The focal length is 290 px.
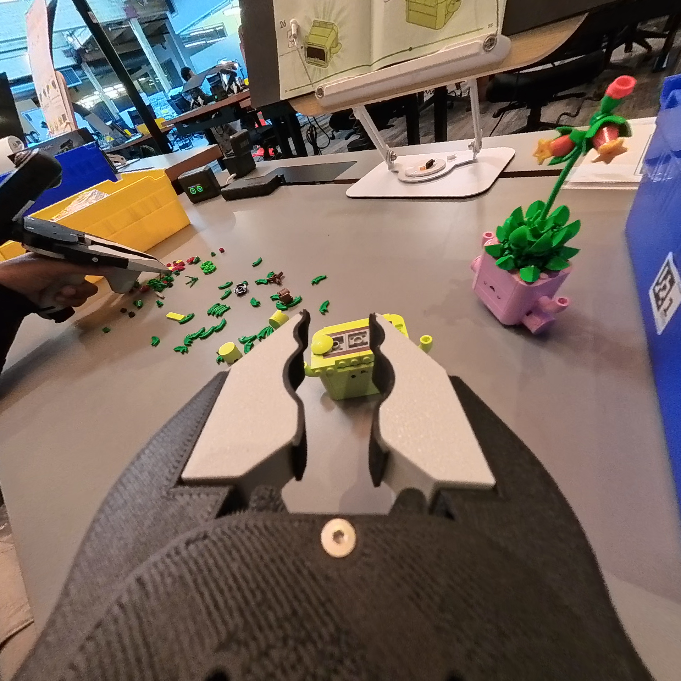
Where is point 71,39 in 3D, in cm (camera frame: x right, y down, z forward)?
(-431.4, -483.1, 458.1)

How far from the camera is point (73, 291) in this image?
0.370 metres

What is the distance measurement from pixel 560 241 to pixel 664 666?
0.178 meters

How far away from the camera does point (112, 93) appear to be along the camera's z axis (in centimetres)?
479.2

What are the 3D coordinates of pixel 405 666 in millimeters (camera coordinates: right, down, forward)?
(9, 43, 37)

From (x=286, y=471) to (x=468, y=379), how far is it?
0.158m

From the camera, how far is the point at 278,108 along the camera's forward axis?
80.64 inches

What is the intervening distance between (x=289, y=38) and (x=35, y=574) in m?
0.578

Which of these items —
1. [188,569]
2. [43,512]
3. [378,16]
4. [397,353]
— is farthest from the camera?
[378,16]

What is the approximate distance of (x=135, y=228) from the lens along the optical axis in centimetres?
52.2

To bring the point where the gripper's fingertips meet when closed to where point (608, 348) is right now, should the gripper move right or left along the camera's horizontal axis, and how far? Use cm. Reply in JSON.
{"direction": "right", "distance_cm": 17.2}

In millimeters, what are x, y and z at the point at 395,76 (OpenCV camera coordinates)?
(59, -286, 308)

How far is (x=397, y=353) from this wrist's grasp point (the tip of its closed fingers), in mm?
57

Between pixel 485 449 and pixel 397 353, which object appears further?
pixel 397 353

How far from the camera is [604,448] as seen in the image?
0.483 feet

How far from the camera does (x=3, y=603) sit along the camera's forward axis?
7.40 inches

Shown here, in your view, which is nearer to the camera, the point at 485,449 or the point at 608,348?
the point at 485,449

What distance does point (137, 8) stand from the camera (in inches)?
188.65

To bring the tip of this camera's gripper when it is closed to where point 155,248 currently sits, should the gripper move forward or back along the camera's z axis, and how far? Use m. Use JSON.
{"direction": "forward", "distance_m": 0.395}

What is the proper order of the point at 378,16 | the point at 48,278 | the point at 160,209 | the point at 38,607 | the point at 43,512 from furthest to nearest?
the point at 160,209, the point at 48,278, the point at 378,16, the point at 43,512, the point at 38,607

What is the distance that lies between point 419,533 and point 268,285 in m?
0.330

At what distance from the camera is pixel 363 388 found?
19.8 cm

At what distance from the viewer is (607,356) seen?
18.0 centimetres

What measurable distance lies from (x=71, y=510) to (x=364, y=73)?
1.653 ft

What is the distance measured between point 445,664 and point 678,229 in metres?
0.235

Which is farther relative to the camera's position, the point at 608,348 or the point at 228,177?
the point at 228,177

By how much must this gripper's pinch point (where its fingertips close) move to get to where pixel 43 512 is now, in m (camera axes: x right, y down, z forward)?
(-0.214, 0.139, 0.054)
